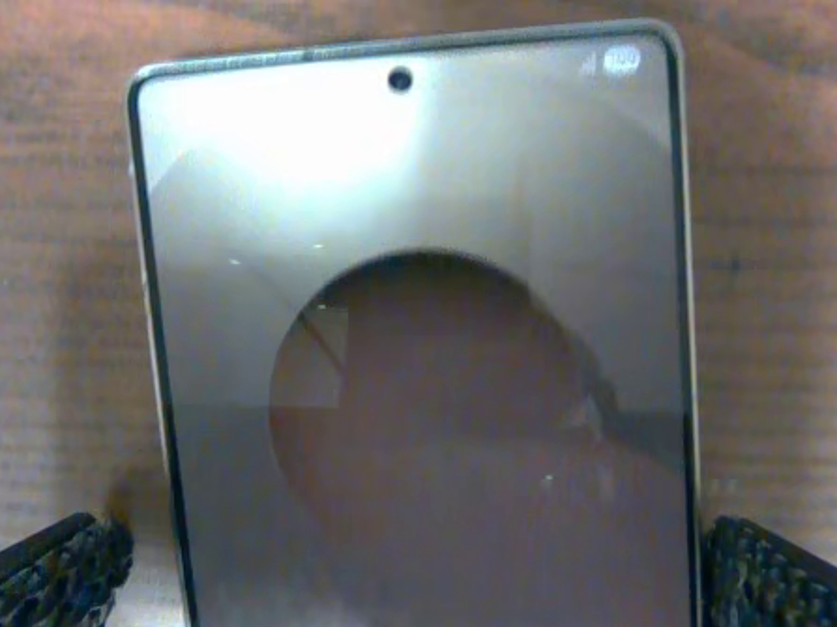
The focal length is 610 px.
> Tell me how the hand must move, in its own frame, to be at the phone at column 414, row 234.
In the tool frame, the phone is offset from the fingertips by 0.1 cm right, 4.7 cm up and 1.4 cm forward.
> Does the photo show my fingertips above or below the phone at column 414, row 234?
The fingertips appear below the phone at column 414, row 234 in the photo.
